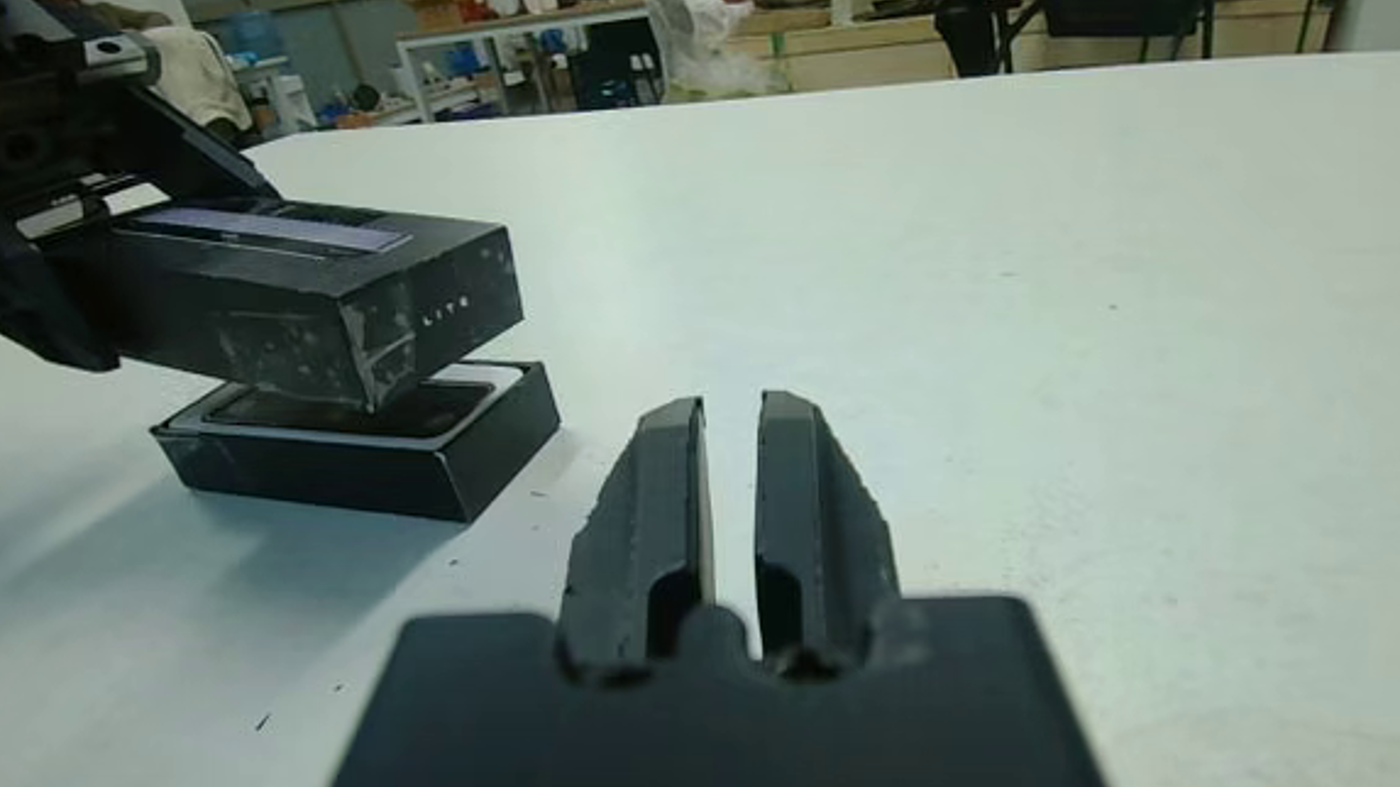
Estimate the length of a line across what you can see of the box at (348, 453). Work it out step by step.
Physical size ≈ 11.4 cm
Opposite edges: (173, 471), (552, 434)
Size in the image = √((552 - 173)² + (471 - 434)²) = 381 px
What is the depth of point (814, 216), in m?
0.363
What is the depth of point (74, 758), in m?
0.141
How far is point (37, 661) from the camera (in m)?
0.166
